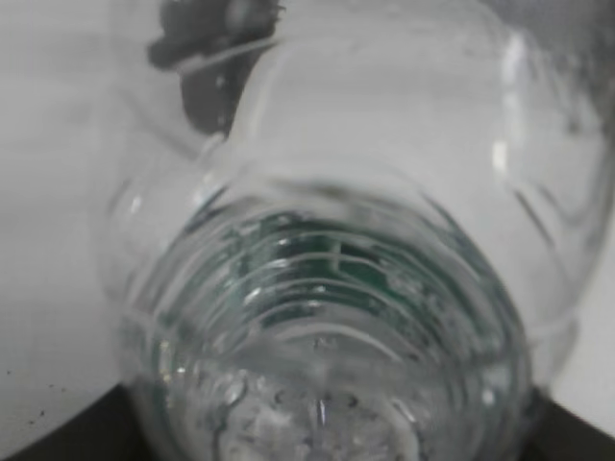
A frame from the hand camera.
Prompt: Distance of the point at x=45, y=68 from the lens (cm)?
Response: Maybe 30.9 cm.

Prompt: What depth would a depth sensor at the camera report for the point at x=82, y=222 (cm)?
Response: Approximately 21.0 cm.

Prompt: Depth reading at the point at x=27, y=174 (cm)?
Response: The camera is 23.0 cm from the point at x=27, y=174.

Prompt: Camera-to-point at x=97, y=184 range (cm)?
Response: Estimated at 23.0 cm.

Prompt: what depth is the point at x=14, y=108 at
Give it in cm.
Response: Looks like 27.2 cm.

